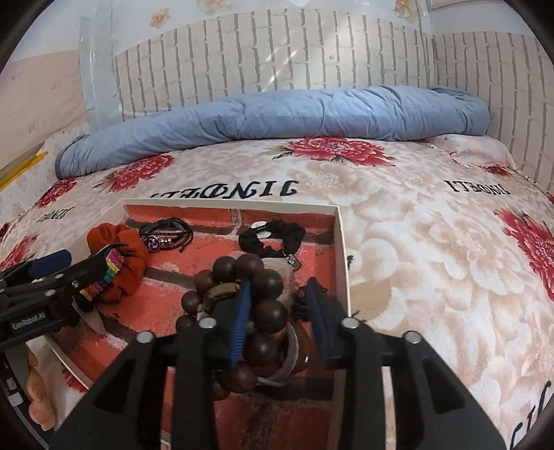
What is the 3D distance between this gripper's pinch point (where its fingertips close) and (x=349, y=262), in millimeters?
104

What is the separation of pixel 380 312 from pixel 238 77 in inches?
43.35

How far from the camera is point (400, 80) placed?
0.81m

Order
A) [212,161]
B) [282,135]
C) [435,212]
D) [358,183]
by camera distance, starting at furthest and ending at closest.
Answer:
[282,135] > [212,161] > [358,183] > [435,212]

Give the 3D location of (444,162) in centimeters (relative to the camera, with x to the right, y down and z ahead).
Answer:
(46.9, -18.3, 44.7)

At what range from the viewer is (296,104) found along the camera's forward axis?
60.0 cm

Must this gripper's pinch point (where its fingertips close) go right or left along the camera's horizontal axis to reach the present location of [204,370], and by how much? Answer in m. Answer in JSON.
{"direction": "left", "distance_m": 0.024}

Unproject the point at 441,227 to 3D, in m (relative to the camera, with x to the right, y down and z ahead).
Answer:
(0.216, 0.001, 0.222)

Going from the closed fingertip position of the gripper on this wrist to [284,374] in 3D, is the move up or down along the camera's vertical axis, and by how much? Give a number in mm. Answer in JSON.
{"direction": "down", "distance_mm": 46}

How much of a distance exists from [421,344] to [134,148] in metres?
0.85

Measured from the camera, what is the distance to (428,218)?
0.24m

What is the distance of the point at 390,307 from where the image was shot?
154 millimetres

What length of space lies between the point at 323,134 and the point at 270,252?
0.53m

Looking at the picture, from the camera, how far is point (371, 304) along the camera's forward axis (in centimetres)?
16.1

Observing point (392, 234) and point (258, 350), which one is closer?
point (258, 350)

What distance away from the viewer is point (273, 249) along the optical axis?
0.690 feet

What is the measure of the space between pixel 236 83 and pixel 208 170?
735mm

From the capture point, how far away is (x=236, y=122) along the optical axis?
59.6 cm

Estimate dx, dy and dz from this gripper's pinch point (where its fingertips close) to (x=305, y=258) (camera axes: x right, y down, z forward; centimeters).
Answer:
(2.7, -0.5, 8.3)

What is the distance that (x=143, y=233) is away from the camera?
0.787ft

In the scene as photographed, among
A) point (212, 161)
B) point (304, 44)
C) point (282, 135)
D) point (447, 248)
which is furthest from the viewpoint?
point (304, 44)

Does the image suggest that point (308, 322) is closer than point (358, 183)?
Yes

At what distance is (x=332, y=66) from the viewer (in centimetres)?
81.3

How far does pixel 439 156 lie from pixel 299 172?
0.47m

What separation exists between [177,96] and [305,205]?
1076mm

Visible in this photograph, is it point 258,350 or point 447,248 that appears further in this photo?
point 447,248

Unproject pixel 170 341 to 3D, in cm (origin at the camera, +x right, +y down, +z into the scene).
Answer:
(-4.4, 4.6, 7.0)
